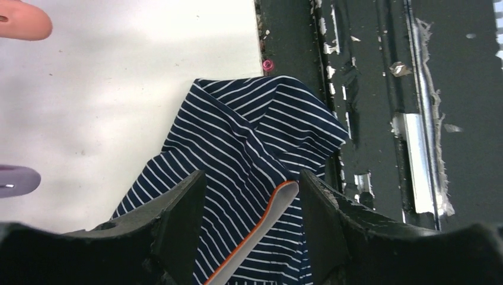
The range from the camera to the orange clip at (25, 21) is 4 inches.
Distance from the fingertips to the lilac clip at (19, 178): 5 inches.
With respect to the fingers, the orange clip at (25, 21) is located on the left.
